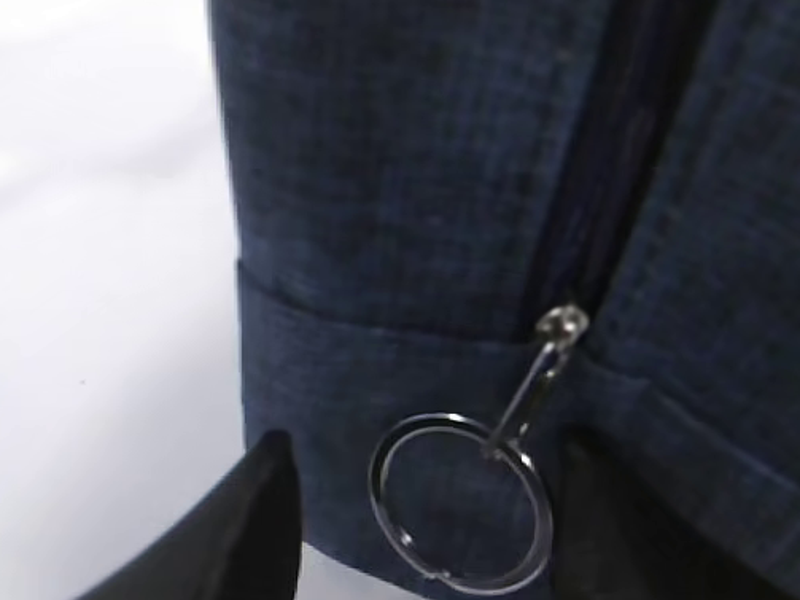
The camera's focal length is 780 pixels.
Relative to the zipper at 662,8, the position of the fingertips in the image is lower.
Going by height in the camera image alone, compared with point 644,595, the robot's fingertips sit higher.
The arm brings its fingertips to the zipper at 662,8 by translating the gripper 2.3 centimeters to the right, 6.9 centimeters up and 1.9 centimeters back.
